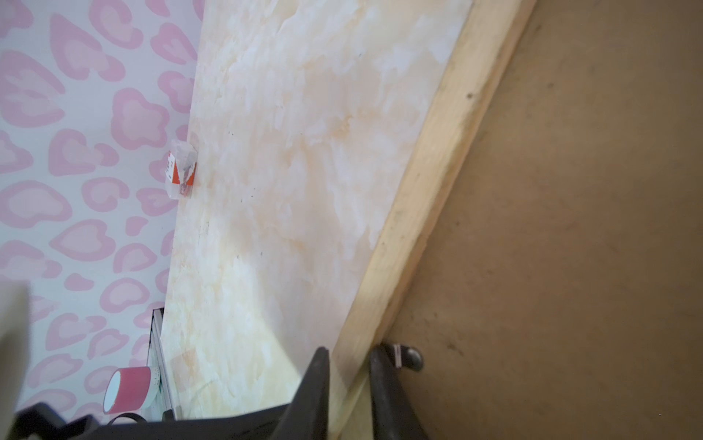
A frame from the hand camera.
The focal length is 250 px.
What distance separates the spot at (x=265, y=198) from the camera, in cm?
Approximately 19.5 centimetres
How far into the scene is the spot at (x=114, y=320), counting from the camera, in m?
Approximately 0.484 metres
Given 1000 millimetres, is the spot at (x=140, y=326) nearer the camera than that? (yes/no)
Yes
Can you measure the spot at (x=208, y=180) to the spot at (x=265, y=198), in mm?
Approximately 155 millimetres
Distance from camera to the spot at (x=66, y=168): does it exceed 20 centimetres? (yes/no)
Yes
